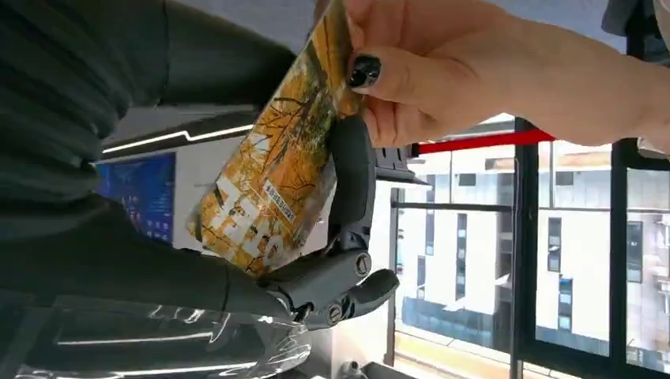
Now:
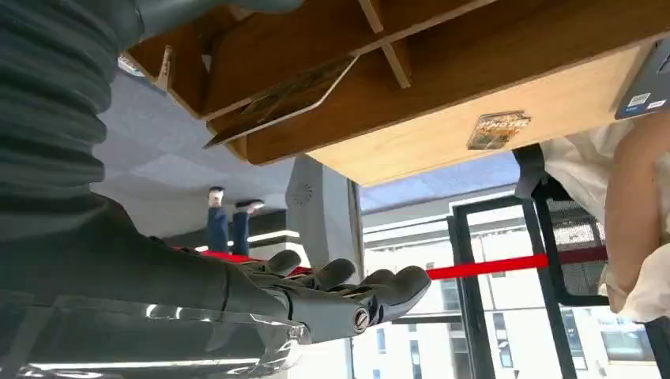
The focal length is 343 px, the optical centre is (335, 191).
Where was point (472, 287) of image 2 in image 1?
[531, 187]
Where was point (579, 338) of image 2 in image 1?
[641, 252]
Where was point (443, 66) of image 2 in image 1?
out of view
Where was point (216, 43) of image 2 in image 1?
out of view
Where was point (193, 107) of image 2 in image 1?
out of view
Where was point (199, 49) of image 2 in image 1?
out of view
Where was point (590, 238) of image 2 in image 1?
out of view
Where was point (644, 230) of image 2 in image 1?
out of view
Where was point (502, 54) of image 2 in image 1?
out of view
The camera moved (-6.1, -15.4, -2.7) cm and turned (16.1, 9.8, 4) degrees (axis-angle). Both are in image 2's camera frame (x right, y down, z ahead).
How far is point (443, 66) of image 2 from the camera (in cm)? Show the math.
In image 1: out of view, so can't triangulate
Depth ≈ 14.7 cm
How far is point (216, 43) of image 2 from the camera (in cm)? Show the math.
In image 1: out of view, so can't triangulate
Depth ≈ 19.1 cm
